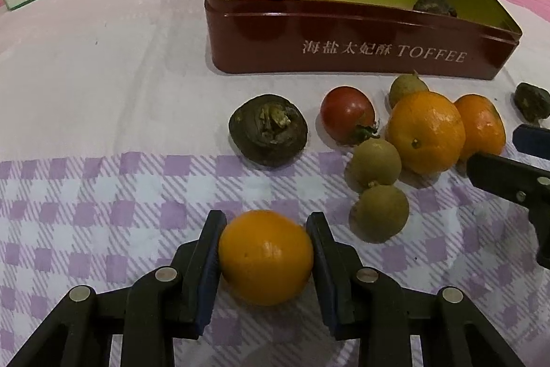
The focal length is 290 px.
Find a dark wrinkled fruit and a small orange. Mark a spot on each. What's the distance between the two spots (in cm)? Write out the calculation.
Dark wrinkled fruit: at (267, 127), depth: about 13.0 cm
Small orange: at (264, 251), depth: about 8.7 cm
Offset across the image: about 4.1 cm
Depth offset = 13.0 - 8.7 = 4.3 cm
Total distance = sqrt(offset across the image^2 + depth offset^2) = sqrt(4.1^2 + 4.3^2) = 5.9 cm
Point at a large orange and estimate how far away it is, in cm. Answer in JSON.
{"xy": [425, 127], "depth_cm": 11.8}
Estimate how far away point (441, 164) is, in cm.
12.1
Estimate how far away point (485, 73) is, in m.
0.176
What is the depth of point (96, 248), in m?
0.116
